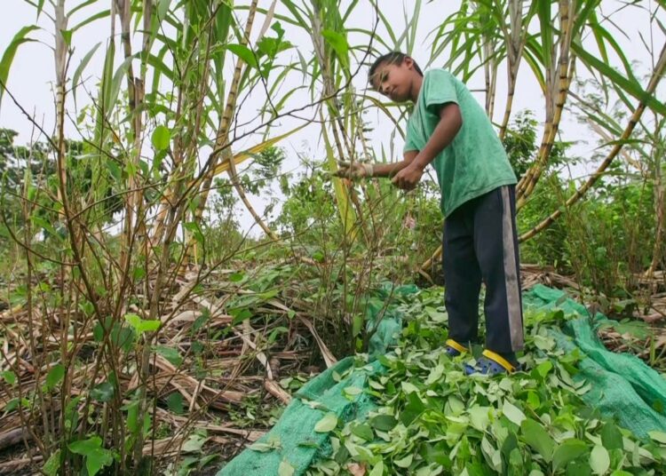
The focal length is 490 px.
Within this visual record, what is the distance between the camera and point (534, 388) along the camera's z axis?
132 centimetres

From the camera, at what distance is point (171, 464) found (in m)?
1.12

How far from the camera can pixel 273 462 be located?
111cm

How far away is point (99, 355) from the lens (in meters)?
0.87

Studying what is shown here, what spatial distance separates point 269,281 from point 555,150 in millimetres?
5656

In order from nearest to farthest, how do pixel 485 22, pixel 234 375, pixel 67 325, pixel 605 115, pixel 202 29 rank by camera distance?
pixel 202 29
pixel 67 325
pixel 234 375
pixel 605 115
pixel 485 22

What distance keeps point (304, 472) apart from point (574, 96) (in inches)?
79.4

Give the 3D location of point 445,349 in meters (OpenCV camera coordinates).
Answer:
(0.42, 0.41, 1.82)

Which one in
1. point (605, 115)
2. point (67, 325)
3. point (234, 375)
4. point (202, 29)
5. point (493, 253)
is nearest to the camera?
point (202, 29)

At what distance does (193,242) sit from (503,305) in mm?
1024

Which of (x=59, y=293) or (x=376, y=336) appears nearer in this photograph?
(x=59, y=293)

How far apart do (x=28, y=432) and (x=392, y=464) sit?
788 millimetres

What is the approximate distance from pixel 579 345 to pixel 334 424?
966 millimetres

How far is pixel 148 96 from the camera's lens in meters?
1.31

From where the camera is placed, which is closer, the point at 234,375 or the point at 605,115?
the point at 234,375

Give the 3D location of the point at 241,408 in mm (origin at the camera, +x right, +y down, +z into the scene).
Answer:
(-276, 511, 1471)

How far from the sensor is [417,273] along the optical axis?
2791 mm

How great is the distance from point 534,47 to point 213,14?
196 cm

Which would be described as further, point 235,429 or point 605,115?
point 605,115

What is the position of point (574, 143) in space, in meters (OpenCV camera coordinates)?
(1.08, -0.42, 2.19)

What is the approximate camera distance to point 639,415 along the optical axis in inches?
49.0

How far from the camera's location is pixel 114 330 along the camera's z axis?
33.0 inches

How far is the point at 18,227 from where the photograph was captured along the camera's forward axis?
1227 mm
